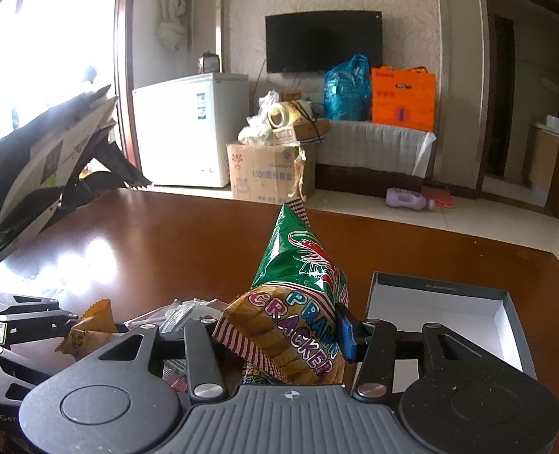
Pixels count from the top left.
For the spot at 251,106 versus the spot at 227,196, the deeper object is the spot at 251,106.
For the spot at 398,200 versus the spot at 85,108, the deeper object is the spot at 398,200.
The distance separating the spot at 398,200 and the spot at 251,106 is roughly 1.49 m.
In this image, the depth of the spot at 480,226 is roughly 1.46 m.
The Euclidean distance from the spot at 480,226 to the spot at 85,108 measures 2.31 m.
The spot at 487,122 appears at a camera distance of 1.60 m.
